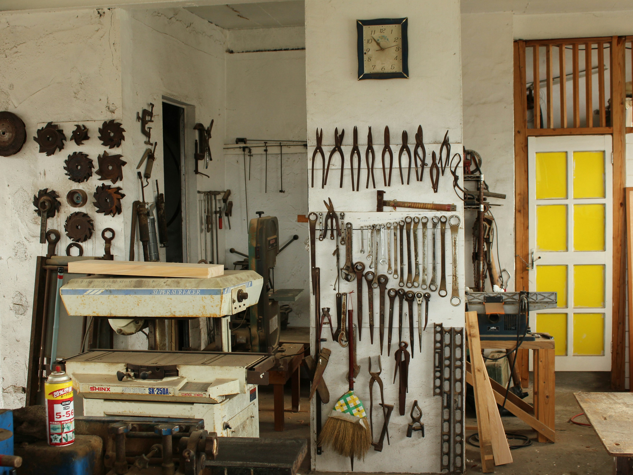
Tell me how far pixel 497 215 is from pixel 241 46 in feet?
9.91

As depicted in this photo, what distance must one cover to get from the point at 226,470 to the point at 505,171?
11.7 feet

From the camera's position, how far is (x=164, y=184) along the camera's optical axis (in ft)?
16.8

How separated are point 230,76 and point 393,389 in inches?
145

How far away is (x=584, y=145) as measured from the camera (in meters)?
4.38

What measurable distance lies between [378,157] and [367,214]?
32 centimetres

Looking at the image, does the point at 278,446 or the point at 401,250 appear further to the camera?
the point at 401,250

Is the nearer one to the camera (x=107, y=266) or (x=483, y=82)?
(x=107, y=266)

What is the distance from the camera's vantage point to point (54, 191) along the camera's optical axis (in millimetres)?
3692

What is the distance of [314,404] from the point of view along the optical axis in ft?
10.2

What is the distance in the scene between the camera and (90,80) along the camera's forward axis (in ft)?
11.8

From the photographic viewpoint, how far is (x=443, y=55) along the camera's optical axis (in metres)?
2.97

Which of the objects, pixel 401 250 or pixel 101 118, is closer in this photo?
pixel 401 250

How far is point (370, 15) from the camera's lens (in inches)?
118

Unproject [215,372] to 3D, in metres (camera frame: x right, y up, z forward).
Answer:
(-0.41, -0.55, 2.18)

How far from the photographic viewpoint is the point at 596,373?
177 inches

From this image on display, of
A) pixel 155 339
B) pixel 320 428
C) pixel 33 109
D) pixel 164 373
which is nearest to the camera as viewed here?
pixel 164 373

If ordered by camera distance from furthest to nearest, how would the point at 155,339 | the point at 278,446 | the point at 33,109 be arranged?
1. the point at 33,109
2. the point at 155,339
3. the point at 278,446

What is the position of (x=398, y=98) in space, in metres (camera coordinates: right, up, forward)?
(0.46, 0.78, 3.02)

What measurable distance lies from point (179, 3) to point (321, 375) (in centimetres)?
249

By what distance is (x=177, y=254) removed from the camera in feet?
16.4

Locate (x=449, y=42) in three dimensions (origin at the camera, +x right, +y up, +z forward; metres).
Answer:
(0.73, 1.07, 2.96)

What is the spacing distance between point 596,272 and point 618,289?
0.21 m
